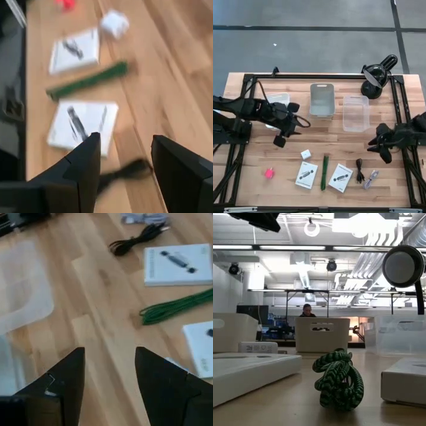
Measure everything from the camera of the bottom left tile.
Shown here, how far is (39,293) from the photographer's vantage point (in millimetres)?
426

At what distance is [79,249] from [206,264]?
0.266 meters

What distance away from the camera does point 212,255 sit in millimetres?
388

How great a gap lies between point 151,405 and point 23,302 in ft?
1.307

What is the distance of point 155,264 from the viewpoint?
0.393 m

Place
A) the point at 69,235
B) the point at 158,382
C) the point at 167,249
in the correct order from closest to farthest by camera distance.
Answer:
the point at 158,382 < the point at 167,249 < the point at 69,235

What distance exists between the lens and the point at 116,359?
1.093 feet

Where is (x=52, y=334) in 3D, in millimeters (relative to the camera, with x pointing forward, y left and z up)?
(375, 101, -29)

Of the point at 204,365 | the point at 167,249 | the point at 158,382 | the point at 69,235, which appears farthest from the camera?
the point at 69,235

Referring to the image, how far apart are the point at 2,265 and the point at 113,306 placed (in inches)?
12.36

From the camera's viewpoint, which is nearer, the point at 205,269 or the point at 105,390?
the point at 105,390

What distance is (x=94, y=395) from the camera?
12.36 inches

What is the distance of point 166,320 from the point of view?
0.348 metres

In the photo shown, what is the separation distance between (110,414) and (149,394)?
239mm

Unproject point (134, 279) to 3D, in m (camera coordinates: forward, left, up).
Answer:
(0.396, -0.054, 0.077)

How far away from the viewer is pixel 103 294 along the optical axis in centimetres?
39.4

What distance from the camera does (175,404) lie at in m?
0.066

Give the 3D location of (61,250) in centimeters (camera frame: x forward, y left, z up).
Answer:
(47.1, 10.6, 16.3)

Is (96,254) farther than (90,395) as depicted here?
Yes

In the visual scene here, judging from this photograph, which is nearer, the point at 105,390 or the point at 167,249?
the point at 105,390

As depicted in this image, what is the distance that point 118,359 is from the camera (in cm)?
33.3

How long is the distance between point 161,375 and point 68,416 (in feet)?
0.118
